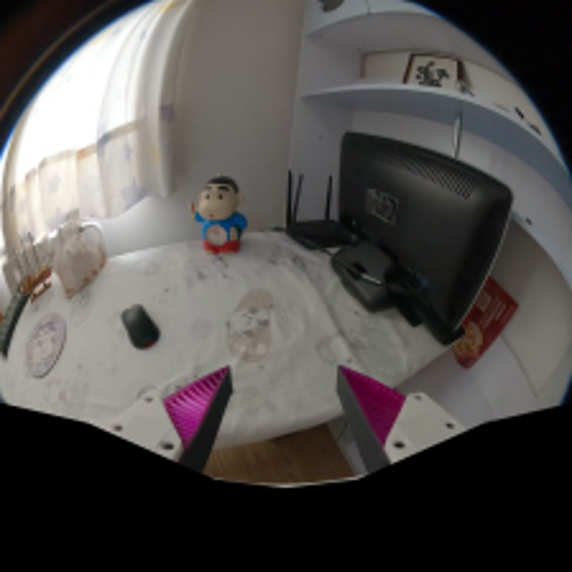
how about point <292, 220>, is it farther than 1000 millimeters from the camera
No
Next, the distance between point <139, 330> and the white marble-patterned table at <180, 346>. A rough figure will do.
Approx. 96 millimeters
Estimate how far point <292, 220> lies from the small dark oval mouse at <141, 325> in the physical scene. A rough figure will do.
Approx. 584 millimeters
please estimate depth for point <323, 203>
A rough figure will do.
Approx. 996 millimeters
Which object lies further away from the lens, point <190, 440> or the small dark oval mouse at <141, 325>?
The small dark oval mouse at <141, 325>
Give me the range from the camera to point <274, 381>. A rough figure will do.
Approx. 357 millimeters
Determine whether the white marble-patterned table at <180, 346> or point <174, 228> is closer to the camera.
The white marble-patterned table at <180, 346>
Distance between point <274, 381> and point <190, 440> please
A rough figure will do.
Approx. 306 millimeters
